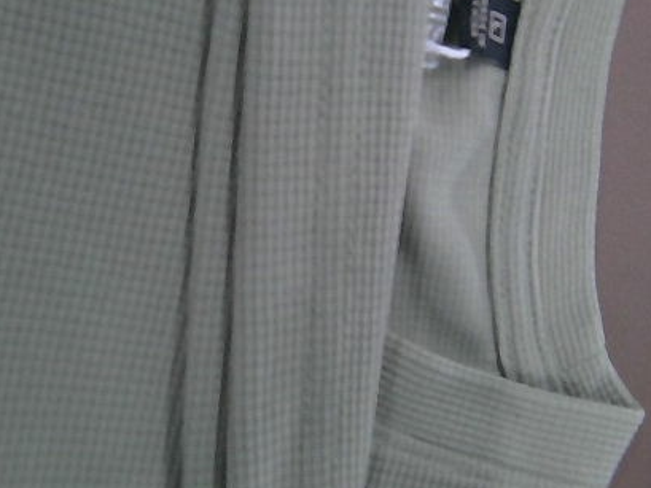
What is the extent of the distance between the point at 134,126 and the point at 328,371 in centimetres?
6.1

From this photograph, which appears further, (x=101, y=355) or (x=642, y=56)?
(x=642, y=56)

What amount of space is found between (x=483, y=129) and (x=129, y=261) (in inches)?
3.11

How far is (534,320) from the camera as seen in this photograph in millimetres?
166

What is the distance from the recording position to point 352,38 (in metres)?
0.146

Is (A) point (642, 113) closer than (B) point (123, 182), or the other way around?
(B) point (123, 182)

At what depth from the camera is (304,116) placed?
0.142 m

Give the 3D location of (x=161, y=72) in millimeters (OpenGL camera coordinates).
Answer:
(-30, 31, -132)

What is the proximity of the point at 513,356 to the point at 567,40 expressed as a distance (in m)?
0.070

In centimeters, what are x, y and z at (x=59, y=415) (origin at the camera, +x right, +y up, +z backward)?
(-4.9, -3.1, -13.1)

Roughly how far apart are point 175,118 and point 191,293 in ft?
0.107

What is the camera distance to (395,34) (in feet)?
0.482

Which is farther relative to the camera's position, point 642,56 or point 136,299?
point 642,56

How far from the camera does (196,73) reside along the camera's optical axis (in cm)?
13.5

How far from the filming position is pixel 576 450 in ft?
0.563

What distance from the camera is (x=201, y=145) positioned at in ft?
0.446

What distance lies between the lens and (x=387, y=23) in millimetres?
147

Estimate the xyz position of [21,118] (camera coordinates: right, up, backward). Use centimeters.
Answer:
(-5.3, 2.2, -12.5)

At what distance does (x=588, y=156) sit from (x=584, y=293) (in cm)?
3.1

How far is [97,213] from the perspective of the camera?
0.130m

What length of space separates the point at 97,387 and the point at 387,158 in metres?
0.071
